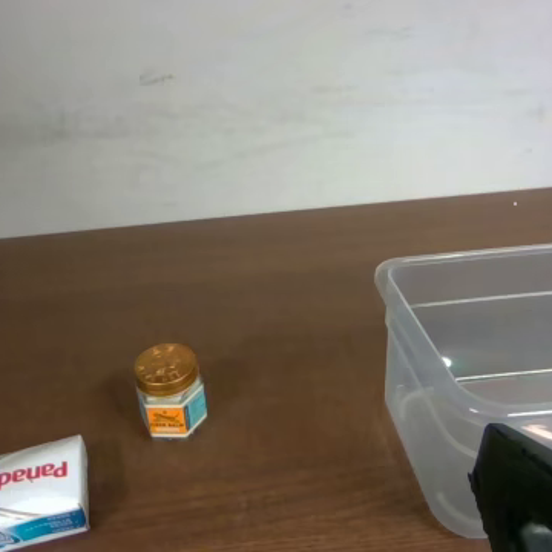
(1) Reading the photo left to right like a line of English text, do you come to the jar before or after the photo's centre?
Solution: Before.
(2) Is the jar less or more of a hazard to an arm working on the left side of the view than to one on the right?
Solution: More.
